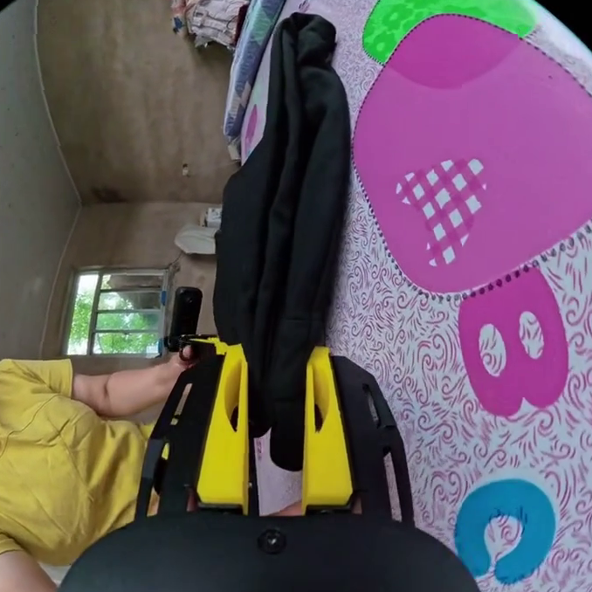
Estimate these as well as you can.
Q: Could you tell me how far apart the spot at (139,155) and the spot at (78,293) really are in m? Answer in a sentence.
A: I'd say 2.31 m.
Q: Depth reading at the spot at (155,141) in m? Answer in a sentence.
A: It's roughly 2.72 m from the lens.
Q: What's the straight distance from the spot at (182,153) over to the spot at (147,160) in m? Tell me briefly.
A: 0.55 m
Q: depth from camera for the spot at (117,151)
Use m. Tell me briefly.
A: 2.67 m.
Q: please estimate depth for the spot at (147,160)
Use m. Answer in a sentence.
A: That's 2.97 m.
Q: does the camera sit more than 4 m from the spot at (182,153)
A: no
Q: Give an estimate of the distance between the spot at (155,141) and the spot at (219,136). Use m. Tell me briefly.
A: Estimated: 0.87 m.
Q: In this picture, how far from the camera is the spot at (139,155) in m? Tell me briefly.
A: 2.85 m.
